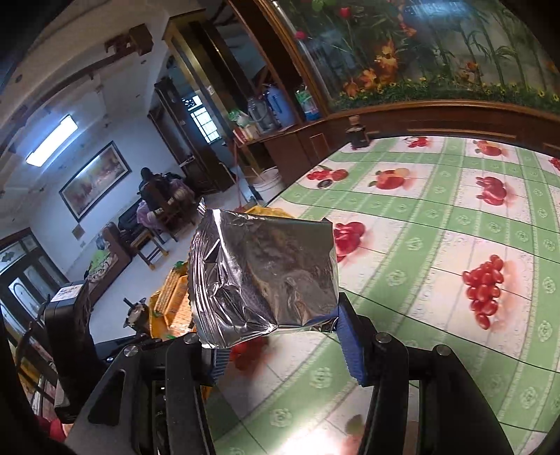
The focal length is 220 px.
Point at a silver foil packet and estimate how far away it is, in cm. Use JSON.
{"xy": [266, 277], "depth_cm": 9.5}
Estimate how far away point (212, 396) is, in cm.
19.9
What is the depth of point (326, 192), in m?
0.441
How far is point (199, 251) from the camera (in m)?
0.097
